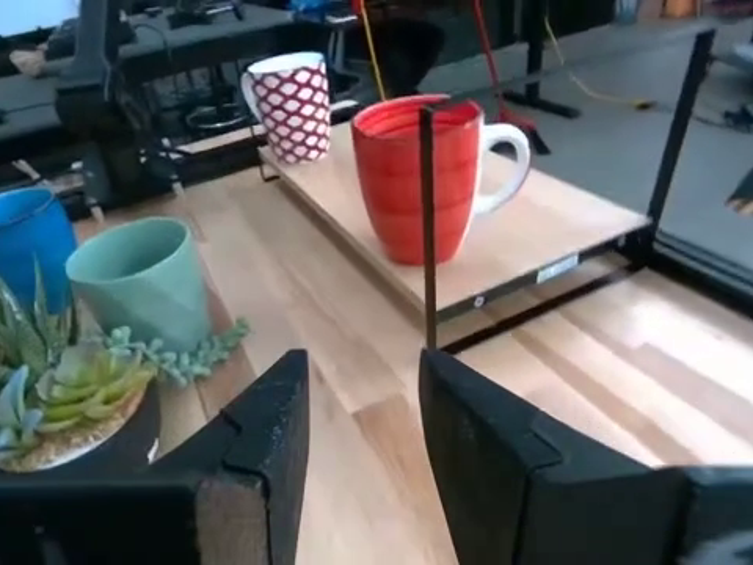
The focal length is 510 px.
Were the plant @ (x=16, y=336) moved across to the gripper's other side, would it appear right of the gripper in the image?
Yes.
If the plant slid into the red mug @ (x=392, y=181), which way would the red mug @ (x=392, y=181) get knocked from the camera's view, left or right?
Right.
Seen from the camera, which direction should I sweep my arm to get from the teal mug @ (x=156, y=303) over to the red mug @ (x=392, y=181): right or left?
Right.
